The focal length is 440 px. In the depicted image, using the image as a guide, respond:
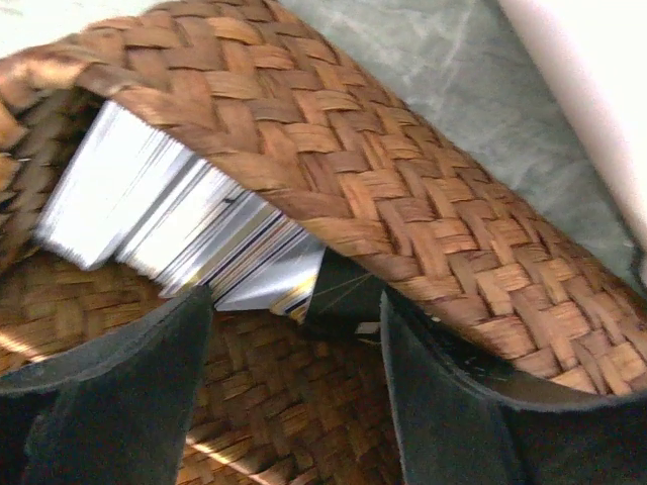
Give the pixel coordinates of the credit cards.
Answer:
(169, 216)

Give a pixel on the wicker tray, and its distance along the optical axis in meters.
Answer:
(452,244), 0.100 meters

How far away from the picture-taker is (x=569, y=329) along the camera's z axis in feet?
0.348

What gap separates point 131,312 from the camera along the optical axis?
150mm

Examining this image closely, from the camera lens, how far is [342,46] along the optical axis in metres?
0.131

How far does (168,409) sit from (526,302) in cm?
9.1

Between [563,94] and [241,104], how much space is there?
79 millimetres

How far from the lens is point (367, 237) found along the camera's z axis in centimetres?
8.4

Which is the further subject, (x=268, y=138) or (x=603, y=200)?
(x=603, y=200)

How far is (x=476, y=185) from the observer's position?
0.417 ft

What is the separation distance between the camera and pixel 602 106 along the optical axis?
0.104 m

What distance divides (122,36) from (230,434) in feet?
0.397

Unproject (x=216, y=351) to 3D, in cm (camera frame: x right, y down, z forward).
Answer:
(-3.9, 4.0, 15.8)

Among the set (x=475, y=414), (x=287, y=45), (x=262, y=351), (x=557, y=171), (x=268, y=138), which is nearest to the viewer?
(x=475, y=414)

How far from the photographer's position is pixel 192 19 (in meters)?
0.098

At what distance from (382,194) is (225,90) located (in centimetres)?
3.9

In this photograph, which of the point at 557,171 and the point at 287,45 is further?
the point at 557,171

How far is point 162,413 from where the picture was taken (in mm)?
104

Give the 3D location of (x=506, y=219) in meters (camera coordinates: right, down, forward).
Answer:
(0.052, -0.006, 0.125)
